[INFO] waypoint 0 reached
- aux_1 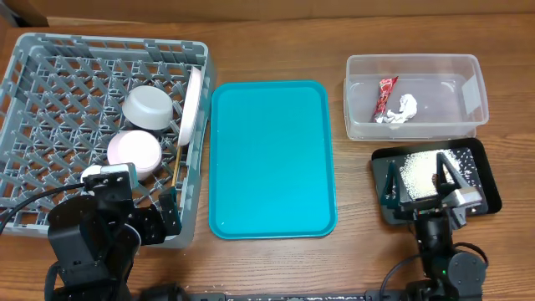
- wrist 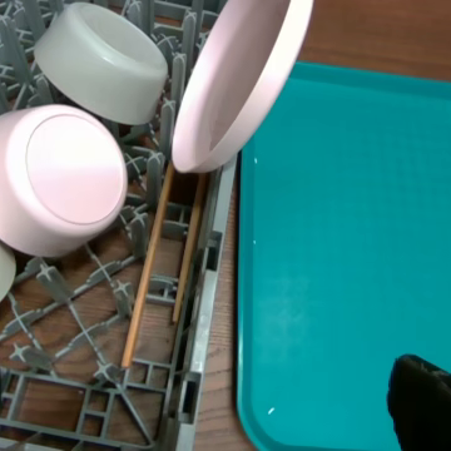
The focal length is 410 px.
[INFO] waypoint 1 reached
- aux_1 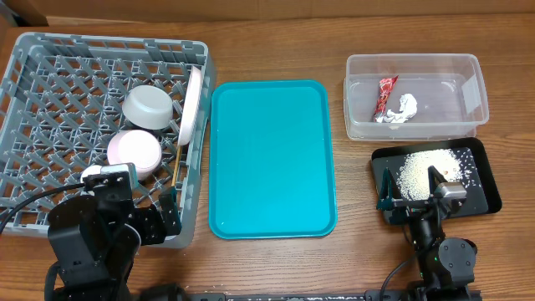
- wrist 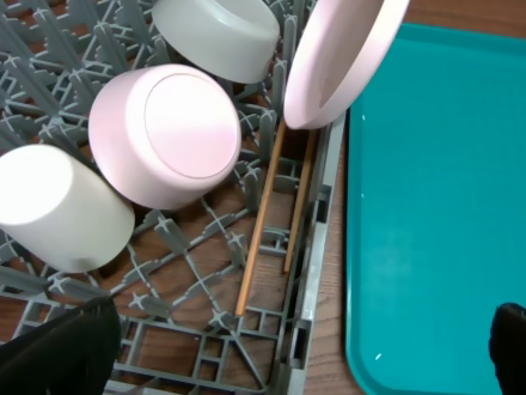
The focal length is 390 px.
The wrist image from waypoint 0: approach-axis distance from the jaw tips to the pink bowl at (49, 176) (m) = 0.19
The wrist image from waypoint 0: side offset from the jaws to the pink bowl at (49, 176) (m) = left by 0.10
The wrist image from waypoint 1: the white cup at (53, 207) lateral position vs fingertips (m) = left by 0.16
